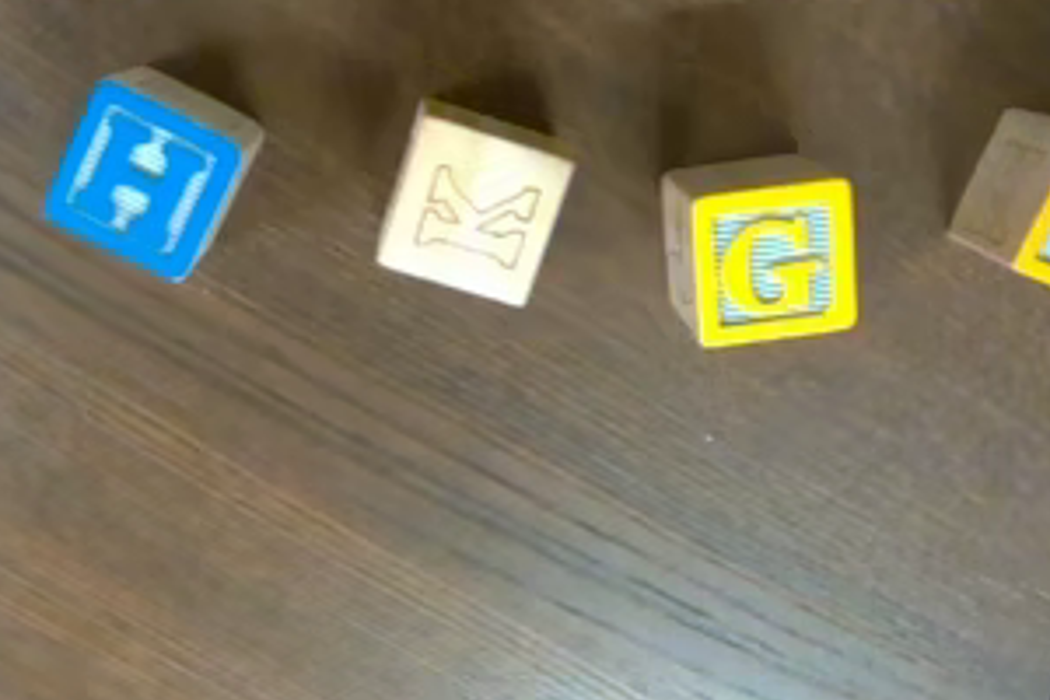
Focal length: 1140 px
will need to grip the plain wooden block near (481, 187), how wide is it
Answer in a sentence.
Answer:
The physical width of the plain wooden block near (481, 187) comes out to 0.031 m.
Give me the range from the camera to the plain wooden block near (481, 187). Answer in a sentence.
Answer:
Seen from the camera, the plain wooden block near (481, 187) lies at a depth of 0.215 m.
